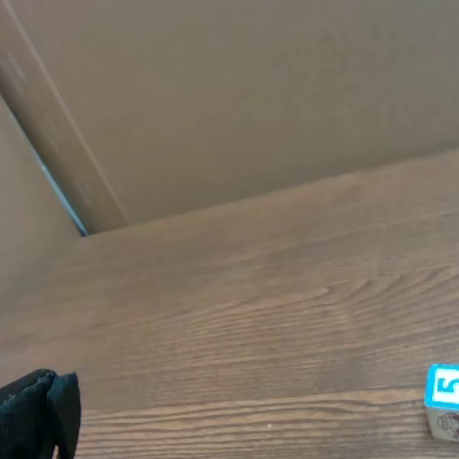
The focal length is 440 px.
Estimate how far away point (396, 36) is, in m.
0.53
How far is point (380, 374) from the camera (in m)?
0.30
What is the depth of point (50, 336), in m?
0.50
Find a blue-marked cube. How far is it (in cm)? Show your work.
Position in the image: (454, 395)
Edges: (456, 365), (456, 440)
Span in the image = 440 - 365 = 75 px
True span ≈ 4.1 cm
Depth = focal length · true span / span in the image = 440 · 4.1 / 75 = 24.1 cm
